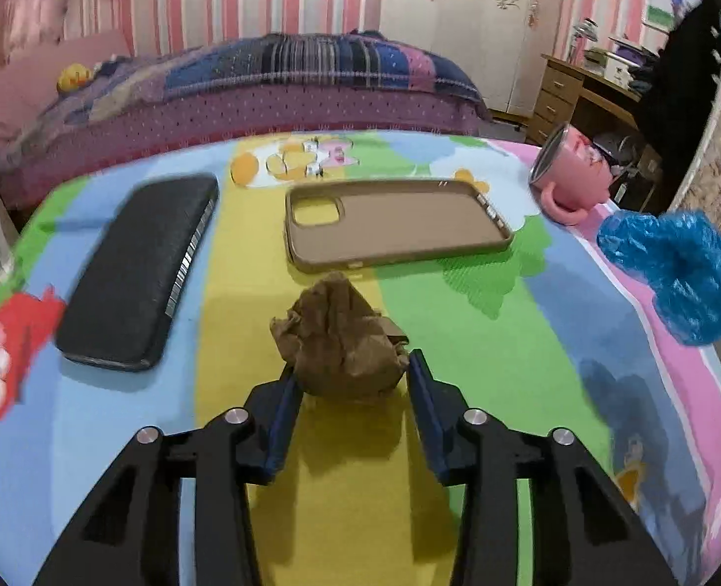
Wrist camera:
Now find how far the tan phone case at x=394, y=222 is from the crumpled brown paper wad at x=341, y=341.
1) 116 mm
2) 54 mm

1

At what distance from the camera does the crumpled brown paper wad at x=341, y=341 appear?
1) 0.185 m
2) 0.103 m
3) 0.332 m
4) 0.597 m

2

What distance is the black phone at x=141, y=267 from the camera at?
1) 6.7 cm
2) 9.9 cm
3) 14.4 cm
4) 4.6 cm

3

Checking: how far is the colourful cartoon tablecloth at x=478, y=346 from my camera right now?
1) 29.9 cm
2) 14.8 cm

2

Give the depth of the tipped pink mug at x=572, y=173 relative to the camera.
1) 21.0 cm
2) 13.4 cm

1

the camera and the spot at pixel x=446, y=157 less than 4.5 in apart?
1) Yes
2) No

2

